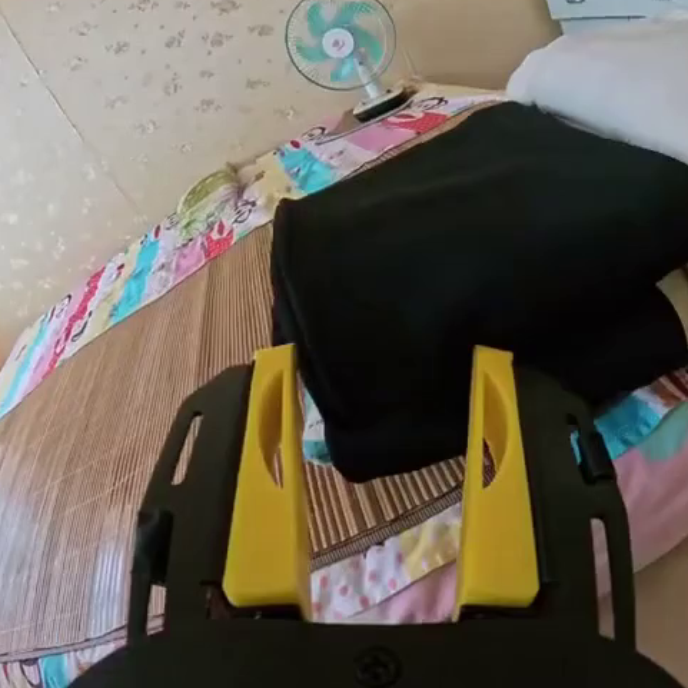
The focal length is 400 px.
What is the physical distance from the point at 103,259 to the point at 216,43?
36.46 inches

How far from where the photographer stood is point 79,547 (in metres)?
0.406

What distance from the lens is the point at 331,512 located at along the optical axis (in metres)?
0.305

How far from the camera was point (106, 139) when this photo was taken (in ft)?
4.039

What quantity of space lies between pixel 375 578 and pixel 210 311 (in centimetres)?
52.7

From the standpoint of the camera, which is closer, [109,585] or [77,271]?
[109,585]

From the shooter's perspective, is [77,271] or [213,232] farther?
[77,271]

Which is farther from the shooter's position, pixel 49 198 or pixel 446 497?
pixel 49 198

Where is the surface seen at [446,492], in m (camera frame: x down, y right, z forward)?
(0.107, 0.073, 0.270)

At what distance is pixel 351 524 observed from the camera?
0.948 ft

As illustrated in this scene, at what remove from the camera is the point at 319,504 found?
0.315 metres

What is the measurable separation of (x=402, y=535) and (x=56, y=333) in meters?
1.373

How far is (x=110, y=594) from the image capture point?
13.13 inches

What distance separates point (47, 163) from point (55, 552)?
145.5cm

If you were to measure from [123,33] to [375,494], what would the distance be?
5.293 ft

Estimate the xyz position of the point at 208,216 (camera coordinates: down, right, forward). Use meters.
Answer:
(-0.371, -0.400, 1.113)

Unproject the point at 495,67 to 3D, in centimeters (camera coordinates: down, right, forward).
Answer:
(-108.0, 56.6, 128.0)

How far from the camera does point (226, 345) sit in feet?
1.827

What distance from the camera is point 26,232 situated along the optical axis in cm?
133.7

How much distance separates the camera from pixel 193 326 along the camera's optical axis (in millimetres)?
654

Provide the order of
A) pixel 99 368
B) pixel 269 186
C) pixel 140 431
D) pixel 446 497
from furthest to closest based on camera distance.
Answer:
pixel 269 186, pixel 99 368, pixel 140 431, pixel 446 497

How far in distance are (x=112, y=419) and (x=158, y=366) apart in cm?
11.3

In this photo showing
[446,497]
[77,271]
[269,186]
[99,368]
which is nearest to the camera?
[446,497]
